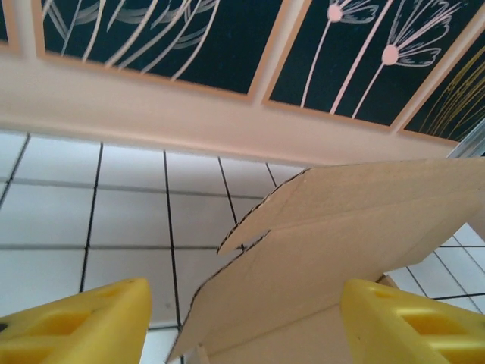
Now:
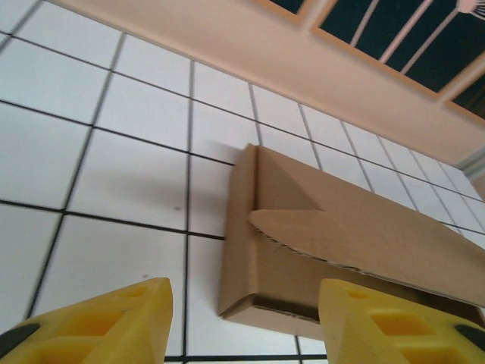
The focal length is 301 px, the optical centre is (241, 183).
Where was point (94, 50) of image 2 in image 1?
[78, 170]
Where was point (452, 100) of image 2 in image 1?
[404, 128]
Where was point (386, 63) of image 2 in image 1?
[335, 113]
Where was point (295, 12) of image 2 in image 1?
[246, 93]
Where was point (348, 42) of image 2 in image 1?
[299, 104]
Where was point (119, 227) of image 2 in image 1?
hidden
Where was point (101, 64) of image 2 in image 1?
[86, 183]
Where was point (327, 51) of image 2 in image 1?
[281, 115]
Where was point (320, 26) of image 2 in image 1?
[270, 99]
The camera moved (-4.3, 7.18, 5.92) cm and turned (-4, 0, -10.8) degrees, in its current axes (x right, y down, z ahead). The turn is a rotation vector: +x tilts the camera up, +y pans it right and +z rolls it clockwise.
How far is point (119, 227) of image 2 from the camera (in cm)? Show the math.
Match in image 1: hidden, so can't triangulate
Depth by eye: about 24.3 cm
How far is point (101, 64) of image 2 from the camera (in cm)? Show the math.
Match in image 1: (86, 183)
Lens distortion: small
Without the rotation = (86, 183) rotated by (4, 0, 10.8) degrees = (90, 133)
Parallax in y = 133 - 64 = 69 px
Pixels from centre = 133 - 183 = -50 px
Depth = (focal length * move down - pixels from centre * move ahead) / parallax = (301 * 7.18 - (-50) * 5.92) / 69 = (2161.18 - (-296)) / 69 = 2457.18 / 69 = 35.6 cm
